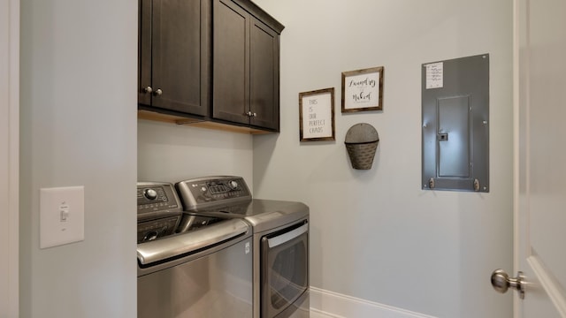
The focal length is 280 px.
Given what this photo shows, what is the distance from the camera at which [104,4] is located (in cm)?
62

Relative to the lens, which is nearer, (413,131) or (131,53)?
(131,53)

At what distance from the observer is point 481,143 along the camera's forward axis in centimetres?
168

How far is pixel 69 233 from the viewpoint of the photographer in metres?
0.56

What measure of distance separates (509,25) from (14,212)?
2284 mm

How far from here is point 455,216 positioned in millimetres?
1762

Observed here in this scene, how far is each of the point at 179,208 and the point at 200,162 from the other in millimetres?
479

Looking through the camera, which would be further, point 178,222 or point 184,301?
point 178,222

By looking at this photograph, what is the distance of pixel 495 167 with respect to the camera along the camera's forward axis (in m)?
1.65

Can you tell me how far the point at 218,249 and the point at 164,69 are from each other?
0.97 metres

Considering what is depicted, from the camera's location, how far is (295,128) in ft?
7.65

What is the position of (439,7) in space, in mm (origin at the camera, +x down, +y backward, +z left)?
(-989, -1813, -1018)

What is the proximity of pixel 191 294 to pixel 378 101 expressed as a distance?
1.68 m

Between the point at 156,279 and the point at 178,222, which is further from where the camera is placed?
the point at 178,222

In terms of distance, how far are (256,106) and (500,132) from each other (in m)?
1.58

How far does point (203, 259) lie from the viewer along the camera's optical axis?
1094 millimetres

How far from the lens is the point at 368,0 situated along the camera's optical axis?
80.7 inches

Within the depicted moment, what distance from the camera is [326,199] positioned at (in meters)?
2.20

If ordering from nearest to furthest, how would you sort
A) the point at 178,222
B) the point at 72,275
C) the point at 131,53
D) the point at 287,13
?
1. the point at 72,275
2. the point at 131,53
3. the point at 178,222
4. the point at 287,13

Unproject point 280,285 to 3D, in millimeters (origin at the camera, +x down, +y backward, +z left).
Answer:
(736, -1611, 13)

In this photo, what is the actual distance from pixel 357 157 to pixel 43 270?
69.9 inches

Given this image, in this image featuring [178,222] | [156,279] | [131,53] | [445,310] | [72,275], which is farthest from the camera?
[445,310]

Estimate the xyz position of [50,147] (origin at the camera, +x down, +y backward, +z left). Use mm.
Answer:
(-21, -536, 447)
